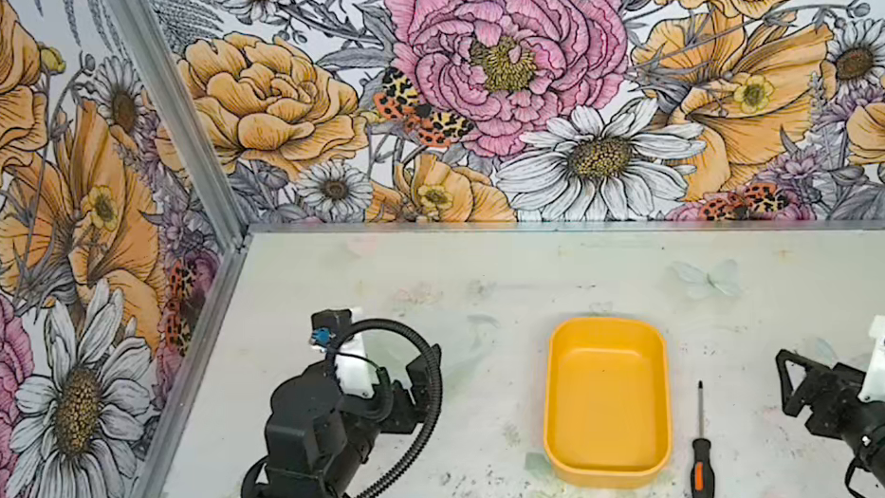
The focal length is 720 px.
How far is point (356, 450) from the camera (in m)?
0.684
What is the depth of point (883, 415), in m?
0.716
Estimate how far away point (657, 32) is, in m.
1.011
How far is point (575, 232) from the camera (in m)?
1.265
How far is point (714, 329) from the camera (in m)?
1.110
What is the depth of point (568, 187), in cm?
122.3
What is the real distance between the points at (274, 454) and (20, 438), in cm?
37.2
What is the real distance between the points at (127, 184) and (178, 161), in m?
0.146
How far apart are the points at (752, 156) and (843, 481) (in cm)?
60.3
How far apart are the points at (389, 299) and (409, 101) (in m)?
0.307
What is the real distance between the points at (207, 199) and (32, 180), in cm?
40.4
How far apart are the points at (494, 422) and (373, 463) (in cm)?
17.0
